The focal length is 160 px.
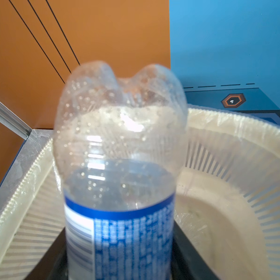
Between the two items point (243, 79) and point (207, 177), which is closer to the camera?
point (207, 177)

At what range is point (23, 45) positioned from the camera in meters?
0.32

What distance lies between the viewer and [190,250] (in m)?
0.07

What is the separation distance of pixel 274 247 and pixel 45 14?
1.454 ft

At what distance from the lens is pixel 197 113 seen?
15.2 cm

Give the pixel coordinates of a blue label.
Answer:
(122, 245)

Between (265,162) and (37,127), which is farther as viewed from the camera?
(37,127)

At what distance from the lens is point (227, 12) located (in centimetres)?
24.5

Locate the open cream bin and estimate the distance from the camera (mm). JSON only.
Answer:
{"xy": [267, 150], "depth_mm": 140}

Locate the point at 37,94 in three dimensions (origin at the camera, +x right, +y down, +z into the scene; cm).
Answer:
(-32.2, -13.4, 45.3)

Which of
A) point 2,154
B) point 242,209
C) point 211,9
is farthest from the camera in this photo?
point 2,154

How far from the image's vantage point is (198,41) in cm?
28.4

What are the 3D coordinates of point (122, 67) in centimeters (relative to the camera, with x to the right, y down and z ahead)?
(-4.0, -15.0, 34.3)

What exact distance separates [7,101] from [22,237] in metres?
0.55

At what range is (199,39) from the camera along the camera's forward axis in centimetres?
28.1

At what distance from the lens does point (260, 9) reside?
241 millimetres

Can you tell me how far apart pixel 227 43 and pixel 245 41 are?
0.03m

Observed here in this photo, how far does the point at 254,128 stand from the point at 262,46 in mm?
227

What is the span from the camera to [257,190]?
171 mm
